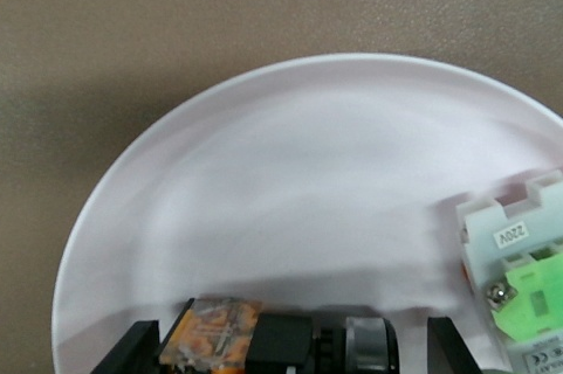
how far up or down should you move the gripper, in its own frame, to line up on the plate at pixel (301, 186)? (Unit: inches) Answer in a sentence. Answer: In the tool frame, the plate's up/down displacement from the approach line is 2.1 inches up.
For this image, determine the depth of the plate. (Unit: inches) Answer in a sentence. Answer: Seen from the camera, the plate lies at a depth of 5.6 inches.
